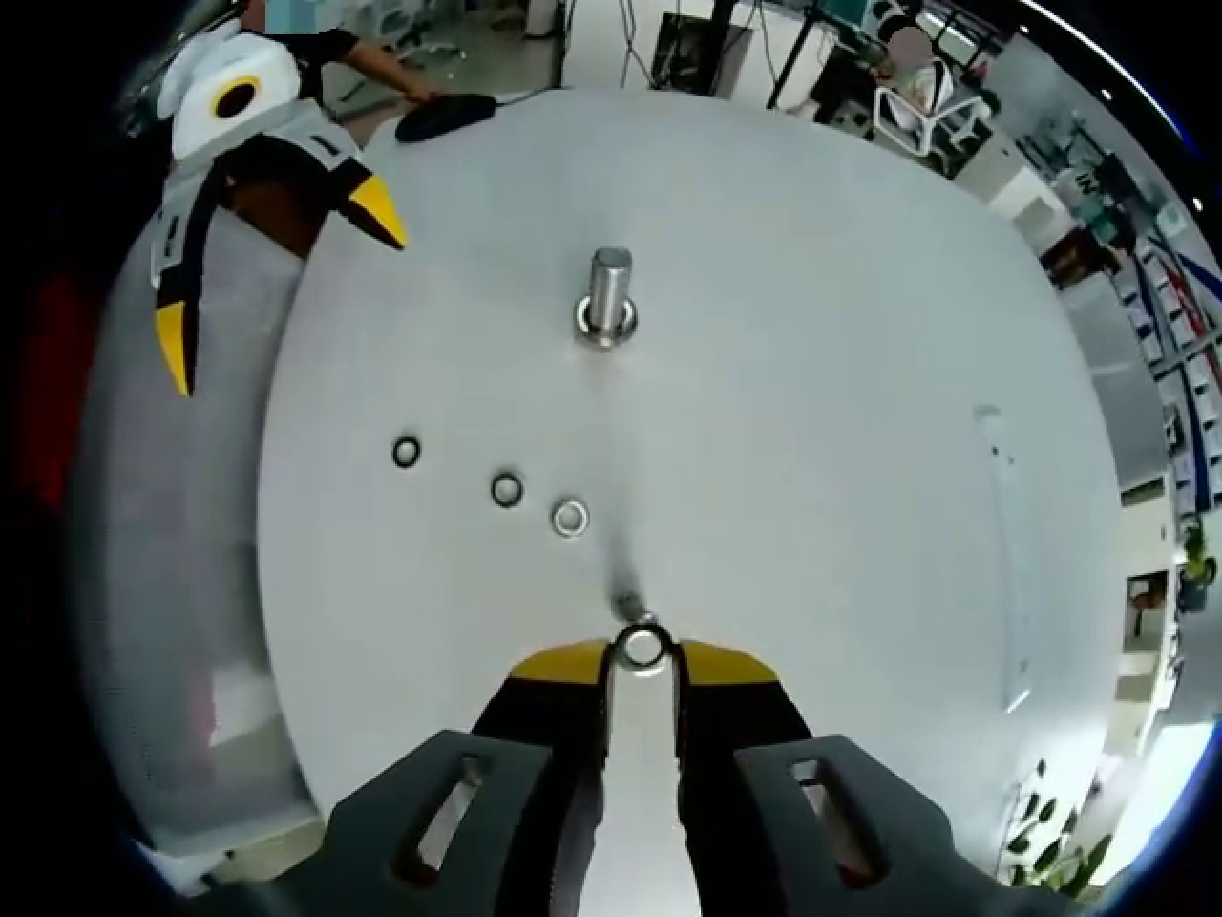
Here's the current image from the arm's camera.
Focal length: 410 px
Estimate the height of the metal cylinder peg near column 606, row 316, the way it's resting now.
0.065 metres.
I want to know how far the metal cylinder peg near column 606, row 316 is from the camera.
0.202 metres.
